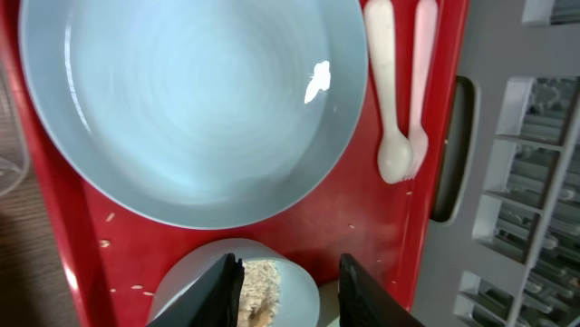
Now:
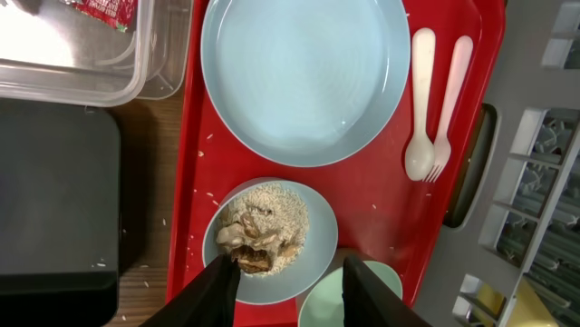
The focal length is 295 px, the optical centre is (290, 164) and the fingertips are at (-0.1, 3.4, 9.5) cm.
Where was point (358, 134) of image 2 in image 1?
[319, 155]
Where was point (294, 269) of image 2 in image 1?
out of view
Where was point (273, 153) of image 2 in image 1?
[207, 216]
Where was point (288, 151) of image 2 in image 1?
[229, 202]
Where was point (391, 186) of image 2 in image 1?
[367, 197]
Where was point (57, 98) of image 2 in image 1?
out of view
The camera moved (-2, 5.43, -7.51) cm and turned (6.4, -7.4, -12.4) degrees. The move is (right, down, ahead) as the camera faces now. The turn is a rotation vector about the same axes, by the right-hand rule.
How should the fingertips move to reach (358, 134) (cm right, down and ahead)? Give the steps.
Same point in image 1: (319, 155)
Lens distortion: small
With the camera's turn undone = (319, 155) rotated by (-6.4, 7.4, 12.4) degrees = (356, 199)
Shift in y = 199 - 134 = 65 px
Pixels from centre = 199 - 164 = 35 px
Depth = (focal length · move down - pixels from centre · move ahead) / shift = (295 · 5.43 - 35 · (-7.51)) / 65 = (1601.85 - (-262.85)) / 65 = 1864.7 / 65 = 28.7 cm
Right of the camera = (x - centre x) · depth / focal length = (358 - 290) · 28.7 / 295 = 6.6 cm
Down from the camera = (y - centre y) · depth / focal length = (134 - 164) · 28.7 / 295 = -2.9 cm
From the fingertips = (right, down, depth) - fingertips = (6.6, -2.9, 28.7) - (-0.1, 3.4, 9.5) = (6.7, -6.3, 19.2) cm
Would the fingertips close on that exact spot? no
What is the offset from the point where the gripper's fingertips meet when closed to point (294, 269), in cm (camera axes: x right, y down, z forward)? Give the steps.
Same point in image 1: out of view, so can't triangulate
Estimated depth ≈ 29.3 cm
Right of the camera = (x - centre x) · depth / focal length = (294 - 290) · 29.3 / 295 = 0.4 cm
Down from the camera = (y - centre y) · depth / focal length = (269 - 164) · 29.3 / 295 = 10.4 cm
From the fingertips = (right, down, depth) - fingertips = (0.4, 10.4, 29.3) - (-0.1, 3.4, 9.5) = (0.5, 7.0, 19.8) cm
Would the fingertips close on that exact spot? no
